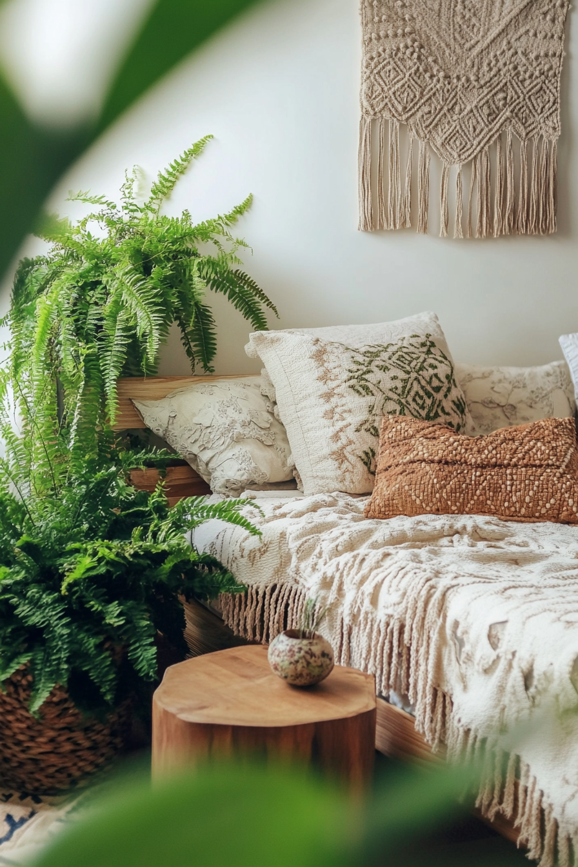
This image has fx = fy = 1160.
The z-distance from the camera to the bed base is 2.66 m.
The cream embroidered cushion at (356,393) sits 2.79 m from the camera.
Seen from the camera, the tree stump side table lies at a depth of 1.96 m.
